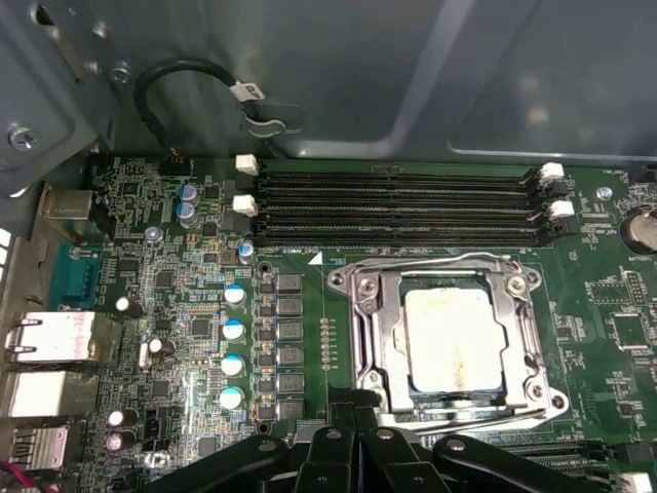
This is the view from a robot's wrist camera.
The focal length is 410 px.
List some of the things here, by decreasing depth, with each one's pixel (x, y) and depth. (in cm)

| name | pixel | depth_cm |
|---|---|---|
| silver screw | [604, 193] | 21.6 |
| black memory slot | [295, 180] | 19.6 |
| black memory slot | [295, 196] | 19.4 |
| black memory slot | [315, 217] | 19.2 |
| silver screw | [515, 285] | 18.9 |
| blue silver capacitor | [188, 193] | 18.4 |
| silver screw | [153, 234] | 18.3 |
| blue silver capacitor | [187, 215] | 18.0 |
| blue silver capacitor | [245, 252] | 17.8 |
| green motherboard | [218, 350] | 17.0 |
| silver screw | [120, 73] | 14.7 |
| black cable | [149, 76] | 14.5 |
| silver screw | [100, 29] | 12.9 |
| silver screw | [23, 139] | 11.9 |
| silver screw | [455, 445] | 10.8 |
| silver screw | [266, 446] | 10.4 |

